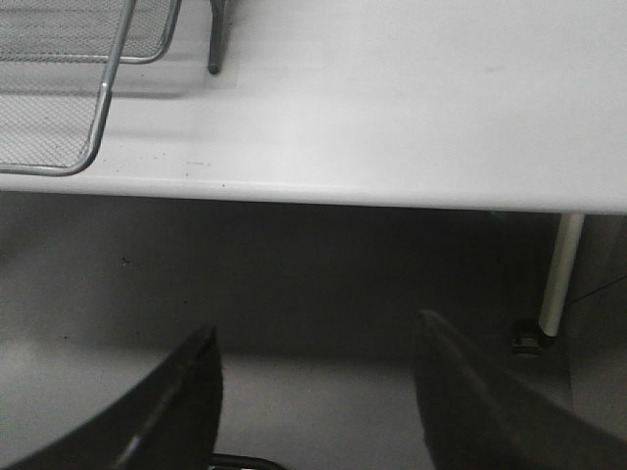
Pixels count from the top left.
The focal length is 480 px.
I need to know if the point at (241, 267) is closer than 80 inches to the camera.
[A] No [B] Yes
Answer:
[B]
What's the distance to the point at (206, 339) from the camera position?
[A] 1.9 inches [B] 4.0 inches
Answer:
[B]
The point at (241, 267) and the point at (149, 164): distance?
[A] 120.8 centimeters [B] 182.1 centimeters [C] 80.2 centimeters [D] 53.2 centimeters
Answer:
[C]
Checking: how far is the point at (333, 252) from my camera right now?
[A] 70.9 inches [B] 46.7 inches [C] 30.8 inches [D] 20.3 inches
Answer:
[B]
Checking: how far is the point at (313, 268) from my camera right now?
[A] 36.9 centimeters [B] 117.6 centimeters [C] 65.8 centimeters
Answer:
[B]
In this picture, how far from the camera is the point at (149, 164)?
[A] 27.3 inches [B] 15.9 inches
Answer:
[B]
